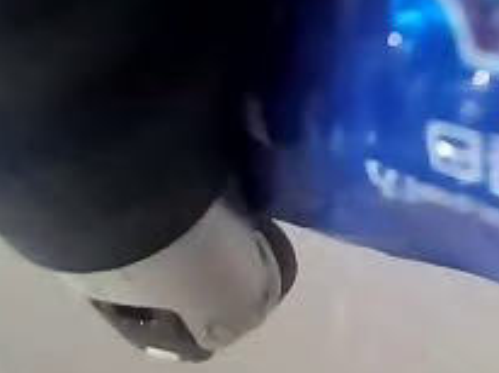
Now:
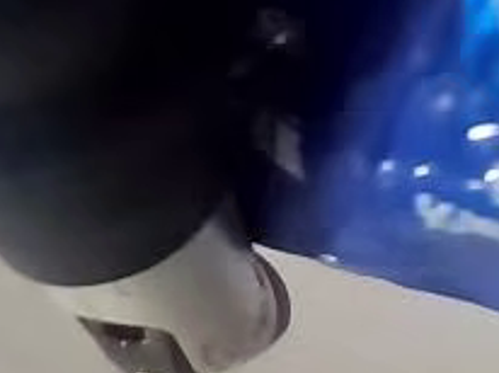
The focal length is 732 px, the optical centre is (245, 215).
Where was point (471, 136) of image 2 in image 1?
moved
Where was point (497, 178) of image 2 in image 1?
moved
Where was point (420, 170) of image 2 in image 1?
moved
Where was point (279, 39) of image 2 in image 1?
moved
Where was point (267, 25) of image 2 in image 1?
moved
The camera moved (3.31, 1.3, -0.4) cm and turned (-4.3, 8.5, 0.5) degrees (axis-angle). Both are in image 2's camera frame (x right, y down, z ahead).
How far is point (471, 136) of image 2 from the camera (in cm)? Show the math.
Same point in image 1: it moved, so can't triangulate
Depth ≈ 7.6 cm
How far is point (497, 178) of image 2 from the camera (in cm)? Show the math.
Same point in image 1: it moved, so can't triangulate
Depth ≈ 7.4 cm
